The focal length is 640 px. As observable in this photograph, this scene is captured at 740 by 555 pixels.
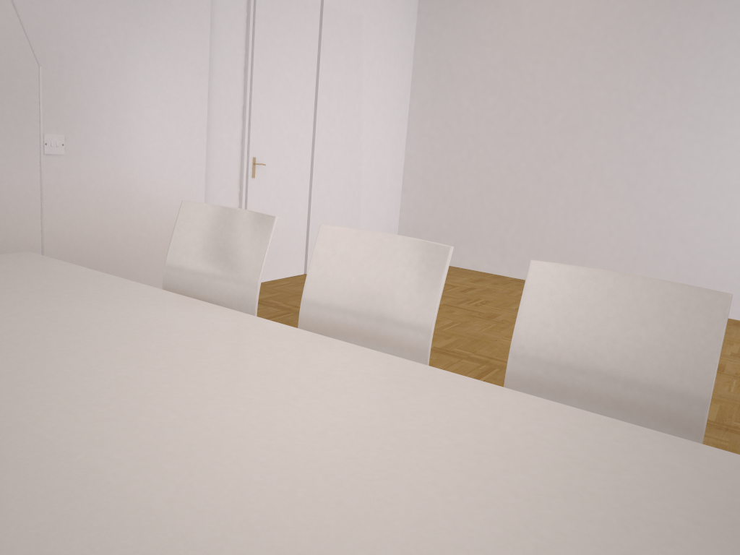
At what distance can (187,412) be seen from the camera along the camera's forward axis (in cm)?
109

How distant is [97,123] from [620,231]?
4.36 m

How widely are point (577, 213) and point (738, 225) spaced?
1.31m

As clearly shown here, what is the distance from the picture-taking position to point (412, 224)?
6.91m

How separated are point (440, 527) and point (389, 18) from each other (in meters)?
6.03

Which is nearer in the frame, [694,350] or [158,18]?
[694,350]

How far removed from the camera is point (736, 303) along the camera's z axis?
5301 millimetres

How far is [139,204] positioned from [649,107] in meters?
4.23

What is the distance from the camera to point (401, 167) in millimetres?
6859

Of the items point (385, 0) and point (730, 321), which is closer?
point (730, 321)

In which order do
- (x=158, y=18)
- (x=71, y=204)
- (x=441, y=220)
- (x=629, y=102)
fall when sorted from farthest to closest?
(x=441, y=220)
(x=629, y=102)
(x=158, y=18)
(x=71, y=204)

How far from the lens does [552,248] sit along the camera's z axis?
6.10 m

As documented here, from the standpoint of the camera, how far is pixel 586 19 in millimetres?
5701

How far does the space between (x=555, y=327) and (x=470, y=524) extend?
898 millimetres

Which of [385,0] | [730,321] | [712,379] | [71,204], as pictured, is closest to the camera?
[712,379]

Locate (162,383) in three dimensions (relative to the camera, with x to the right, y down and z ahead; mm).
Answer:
(-390, 224, 1202)

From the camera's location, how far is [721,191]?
527cm

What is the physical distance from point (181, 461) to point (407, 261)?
1.09m

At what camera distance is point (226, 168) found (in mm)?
4765

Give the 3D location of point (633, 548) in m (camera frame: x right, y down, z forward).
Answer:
(0.33, 0.36, 0.81)

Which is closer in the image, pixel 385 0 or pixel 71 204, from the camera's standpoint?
pixel 71 204

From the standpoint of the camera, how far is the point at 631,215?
5674 millimetres

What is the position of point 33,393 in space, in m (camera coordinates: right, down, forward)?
(-0.58, 0.22, 1.11)
